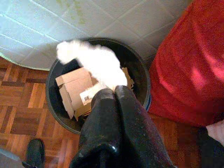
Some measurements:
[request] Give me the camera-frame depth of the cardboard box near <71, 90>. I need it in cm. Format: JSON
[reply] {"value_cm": 47.9}
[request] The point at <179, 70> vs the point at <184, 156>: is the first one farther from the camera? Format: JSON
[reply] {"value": false}
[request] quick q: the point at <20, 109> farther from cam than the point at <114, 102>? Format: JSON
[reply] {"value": true}
